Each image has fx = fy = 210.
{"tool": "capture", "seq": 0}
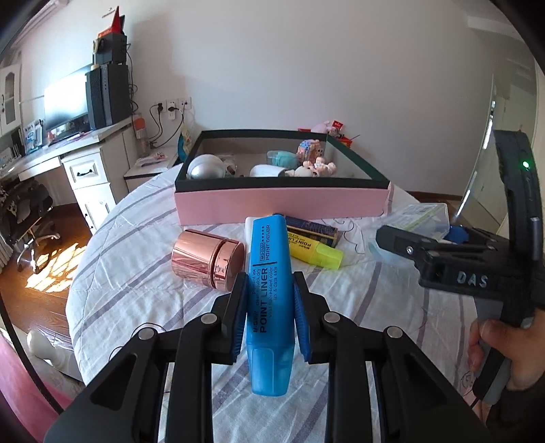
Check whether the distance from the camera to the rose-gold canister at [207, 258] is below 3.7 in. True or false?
False.
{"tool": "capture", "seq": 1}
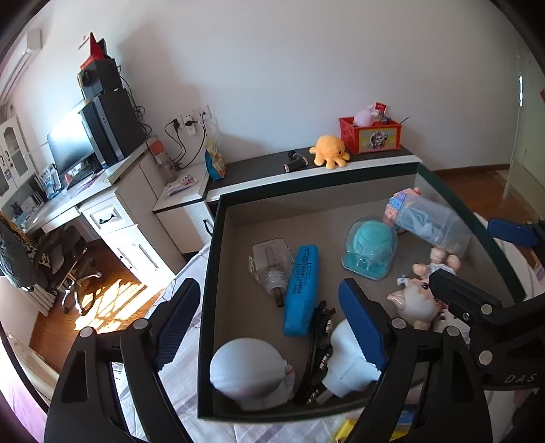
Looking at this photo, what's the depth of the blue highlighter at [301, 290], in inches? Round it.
7 in.
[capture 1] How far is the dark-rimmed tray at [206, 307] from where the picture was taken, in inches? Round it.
About 6 in from the camera.
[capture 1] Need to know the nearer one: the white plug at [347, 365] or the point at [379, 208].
The white plug at [347, 365] is nearer.
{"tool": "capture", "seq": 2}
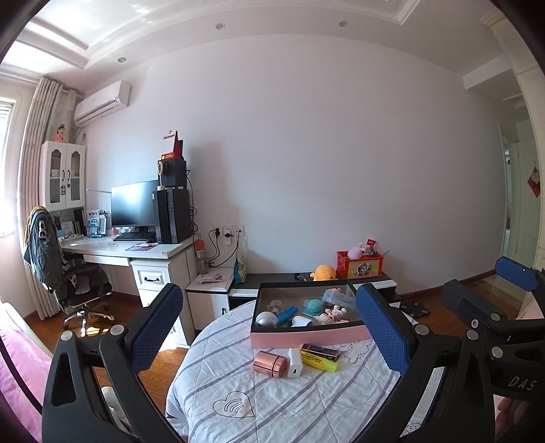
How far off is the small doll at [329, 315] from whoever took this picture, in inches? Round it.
Maybe 18 in.
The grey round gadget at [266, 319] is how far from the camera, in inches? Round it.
The camera is 17 in from the grey round gadget at [266, 319].
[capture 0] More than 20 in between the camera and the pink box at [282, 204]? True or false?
False.
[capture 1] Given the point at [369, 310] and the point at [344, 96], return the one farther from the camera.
It's the point at [344, 96].
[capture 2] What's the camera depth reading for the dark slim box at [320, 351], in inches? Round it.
Depth: 14 in.
